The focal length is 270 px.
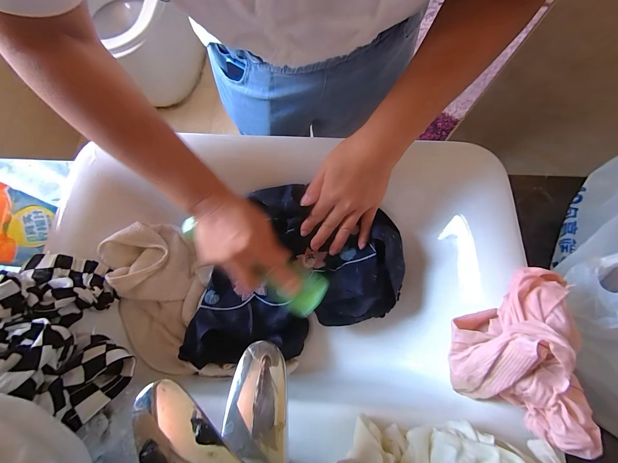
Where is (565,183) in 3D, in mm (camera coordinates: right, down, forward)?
(392, -74, 420)

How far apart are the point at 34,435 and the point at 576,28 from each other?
774 millimetres

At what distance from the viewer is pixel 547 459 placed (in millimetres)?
223

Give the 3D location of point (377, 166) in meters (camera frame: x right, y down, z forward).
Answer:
(0.073, -0.070, 0.293)

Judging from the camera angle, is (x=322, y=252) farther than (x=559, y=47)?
No

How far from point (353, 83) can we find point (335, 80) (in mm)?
33

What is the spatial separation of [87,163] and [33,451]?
295 millimetres

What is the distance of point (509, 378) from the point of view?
0.776ft

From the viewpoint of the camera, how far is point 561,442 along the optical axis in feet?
0.747

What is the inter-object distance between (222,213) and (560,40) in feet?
1.919

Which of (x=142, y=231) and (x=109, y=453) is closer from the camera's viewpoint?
(x=109, y=453)

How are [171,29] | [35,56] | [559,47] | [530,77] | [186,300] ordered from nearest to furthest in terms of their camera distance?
[35,56]
[186,300]
[559,47]
[530,77]
[171,29]

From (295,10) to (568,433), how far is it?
0.398m

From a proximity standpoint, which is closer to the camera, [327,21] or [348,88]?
[327,21]

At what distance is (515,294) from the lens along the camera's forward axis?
0.253 metres

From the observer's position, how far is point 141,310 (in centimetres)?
35.5

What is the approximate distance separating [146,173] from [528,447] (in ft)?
1.415

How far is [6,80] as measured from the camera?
0.999 meters

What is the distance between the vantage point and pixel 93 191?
0.341 metres

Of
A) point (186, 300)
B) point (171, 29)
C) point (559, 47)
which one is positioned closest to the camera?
point (186, 300)

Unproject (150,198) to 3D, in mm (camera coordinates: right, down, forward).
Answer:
(-210, -44, 361)

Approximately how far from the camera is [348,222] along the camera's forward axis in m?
0.338

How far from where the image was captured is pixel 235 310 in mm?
365
